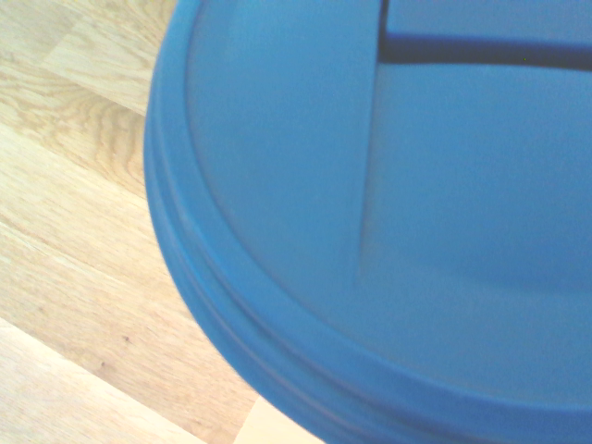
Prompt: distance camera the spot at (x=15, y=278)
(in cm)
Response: roughly 34.7 centimeters

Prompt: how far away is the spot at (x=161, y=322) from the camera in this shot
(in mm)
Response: roughly 331 millimeters

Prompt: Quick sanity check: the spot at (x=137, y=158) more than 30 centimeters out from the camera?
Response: yes

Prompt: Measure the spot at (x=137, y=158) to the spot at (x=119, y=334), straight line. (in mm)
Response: roughly 118 millimeters

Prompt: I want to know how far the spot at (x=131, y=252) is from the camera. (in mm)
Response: roughly 350 millimeters

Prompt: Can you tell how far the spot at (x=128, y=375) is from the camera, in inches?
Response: roughly 12.6 inches

